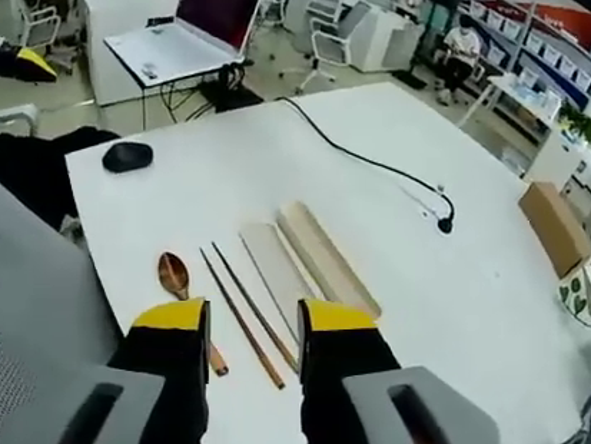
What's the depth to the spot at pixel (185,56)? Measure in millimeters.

About 594 millimeters from the camera.

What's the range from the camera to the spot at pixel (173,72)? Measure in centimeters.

About 54.4 centimeters.

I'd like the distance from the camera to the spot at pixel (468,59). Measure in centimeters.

The depth is 341.9 centimeters.

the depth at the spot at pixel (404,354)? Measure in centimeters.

The spot at pixel (404,354) sits about 40.0 centimeters away.

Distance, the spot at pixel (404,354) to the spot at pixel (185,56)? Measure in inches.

About 29.2 inches, straight-line.

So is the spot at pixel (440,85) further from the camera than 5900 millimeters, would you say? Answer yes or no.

No

